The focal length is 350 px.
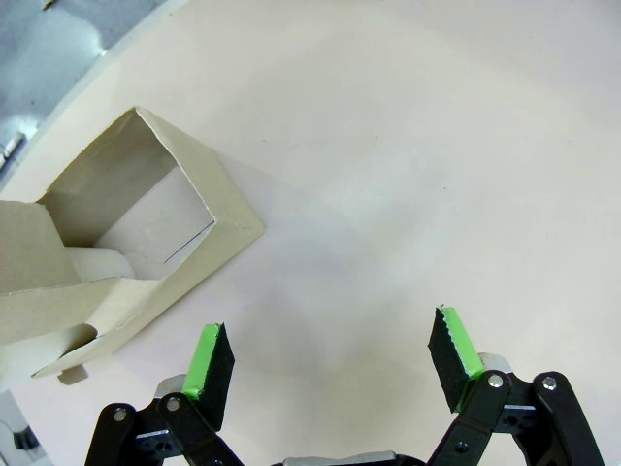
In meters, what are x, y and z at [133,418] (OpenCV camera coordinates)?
(-0.050, 0.051, 0.082)

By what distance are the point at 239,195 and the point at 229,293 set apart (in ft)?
0.23

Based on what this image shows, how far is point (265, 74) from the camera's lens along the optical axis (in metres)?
0.26

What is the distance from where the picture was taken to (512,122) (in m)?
0.22

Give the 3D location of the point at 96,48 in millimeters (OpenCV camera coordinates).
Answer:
(-1093, -971, 1376)

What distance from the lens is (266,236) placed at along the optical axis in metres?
0.25

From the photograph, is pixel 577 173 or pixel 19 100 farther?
pixel 19 100

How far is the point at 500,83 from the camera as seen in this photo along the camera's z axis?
0.745 feet

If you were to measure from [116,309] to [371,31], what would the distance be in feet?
0.88

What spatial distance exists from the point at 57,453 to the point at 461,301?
449 mm

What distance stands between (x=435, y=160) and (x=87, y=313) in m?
0.24

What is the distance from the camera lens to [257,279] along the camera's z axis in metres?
0.25

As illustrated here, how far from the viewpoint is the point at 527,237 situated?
219 millimetres

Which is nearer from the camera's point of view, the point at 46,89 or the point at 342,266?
the point at 342,266

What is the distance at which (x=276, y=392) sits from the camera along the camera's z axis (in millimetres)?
241

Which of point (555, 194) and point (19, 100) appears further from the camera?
point (19, 100)

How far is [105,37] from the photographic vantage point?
1.38 metres

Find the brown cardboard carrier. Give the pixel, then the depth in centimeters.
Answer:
(98, 179), 20.2 centimeters
